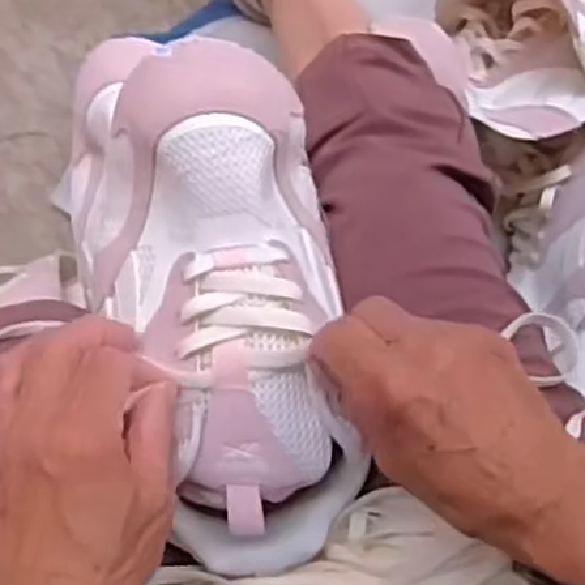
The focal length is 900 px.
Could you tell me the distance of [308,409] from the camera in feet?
1.333

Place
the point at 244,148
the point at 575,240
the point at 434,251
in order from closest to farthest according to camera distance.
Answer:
the point at 244,148
the point at 434,251
the point at 575,240

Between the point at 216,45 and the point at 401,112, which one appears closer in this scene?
the point at 216,45

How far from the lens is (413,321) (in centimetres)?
37.0

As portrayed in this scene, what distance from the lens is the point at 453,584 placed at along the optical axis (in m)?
0.414

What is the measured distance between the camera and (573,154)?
0.676m

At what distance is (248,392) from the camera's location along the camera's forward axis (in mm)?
398

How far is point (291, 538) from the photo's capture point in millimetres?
438

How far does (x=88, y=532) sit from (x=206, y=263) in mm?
130

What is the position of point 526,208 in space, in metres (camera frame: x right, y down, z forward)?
(0.190, -0.068, 0.727)

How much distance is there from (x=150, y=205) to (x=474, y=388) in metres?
0.175

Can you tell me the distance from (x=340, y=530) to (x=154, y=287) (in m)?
0.154

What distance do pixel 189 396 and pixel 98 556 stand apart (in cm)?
9.1

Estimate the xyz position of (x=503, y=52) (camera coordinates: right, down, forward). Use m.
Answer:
(0.151, -0.171, 0.646)

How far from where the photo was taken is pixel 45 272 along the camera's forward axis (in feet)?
2.011

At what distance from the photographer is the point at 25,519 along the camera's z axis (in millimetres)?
334

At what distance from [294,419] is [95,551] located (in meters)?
0.110

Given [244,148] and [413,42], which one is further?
[413,42]

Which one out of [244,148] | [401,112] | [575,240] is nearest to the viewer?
[244,148]

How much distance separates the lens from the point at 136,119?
405 millimetres

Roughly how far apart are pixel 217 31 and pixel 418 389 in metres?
0.554

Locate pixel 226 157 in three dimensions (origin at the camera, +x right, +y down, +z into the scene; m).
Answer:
(-0.028, -0.058, 0.395)

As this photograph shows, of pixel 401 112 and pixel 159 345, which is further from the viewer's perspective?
pixel 401 112
